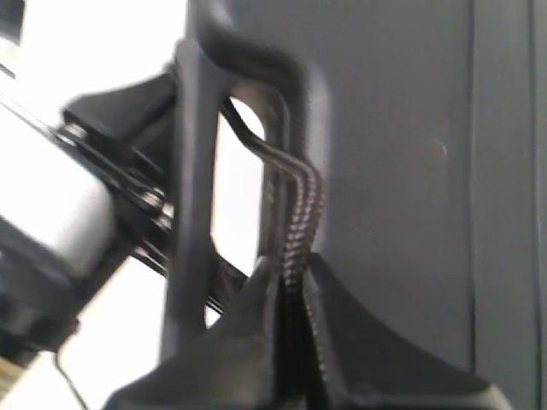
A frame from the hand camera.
Operator: In terms of distance to the camera, which is greater: the point at (354,64) or the point at (41,181)?
Robot: The point at (354,64).
Operator: I'm wondering how far the point at (338,213) is from the point at (202,124).
Robot: 5.8 centimetres.
Operator: For the point at (202,124) and the point at (75,80), which is farther from the camera?
Robot: The point at (75,80).
